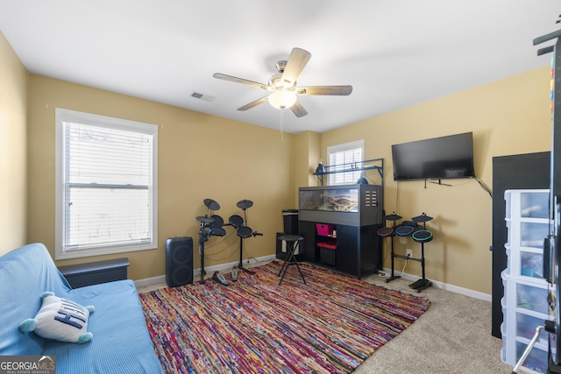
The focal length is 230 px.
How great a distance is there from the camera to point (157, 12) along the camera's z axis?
68.2 inches

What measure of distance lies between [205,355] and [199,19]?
8.60 feet

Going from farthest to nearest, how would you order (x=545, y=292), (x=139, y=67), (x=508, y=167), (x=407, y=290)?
1. (x=407, y=290)
2. (x=139, y=67)
3. (x=508, y=167)
4. (x=545, y=292)

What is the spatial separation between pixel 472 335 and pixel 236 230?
127 inches

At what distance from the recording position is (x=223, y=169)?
4.02m

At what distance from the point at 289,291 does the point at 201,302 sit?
109cm

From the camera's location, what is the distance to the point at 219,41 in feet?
6.69

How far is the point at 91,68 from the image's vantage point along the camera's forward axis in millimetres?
2482

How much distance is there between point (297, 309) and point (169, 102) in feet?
10.6

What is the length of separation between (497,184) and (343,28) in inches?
73.6

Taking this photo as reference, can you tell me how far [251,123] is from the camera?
14.2 ft

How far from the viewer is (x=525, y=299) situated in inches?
68.5

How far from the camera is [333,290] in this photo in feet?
10.0

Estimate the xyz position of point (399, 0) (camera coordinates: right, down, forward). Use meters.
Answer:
(0.82, -1.29, 1.61)

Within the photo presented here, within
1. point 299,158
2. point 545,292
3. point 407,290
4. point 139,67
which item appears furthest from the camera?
point 299,158

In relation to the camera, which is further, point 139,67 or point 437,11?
point 139,67

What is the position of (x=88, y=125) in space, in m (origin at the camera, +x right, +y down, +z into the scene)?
(-2.39, -0.77, 2.91)

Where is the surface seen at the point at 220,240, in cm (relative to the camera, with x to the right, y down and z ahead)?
(-101, 90, 392)

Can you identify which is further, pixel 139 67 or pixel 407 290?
pixel 407 290

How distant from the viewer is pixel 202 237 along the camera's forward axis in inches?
132

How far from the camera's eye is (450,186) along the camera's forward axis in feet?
10.0

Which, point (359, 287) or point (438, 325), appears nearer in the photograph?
point (438, 325)

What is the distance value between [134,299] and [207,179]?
2.14 m
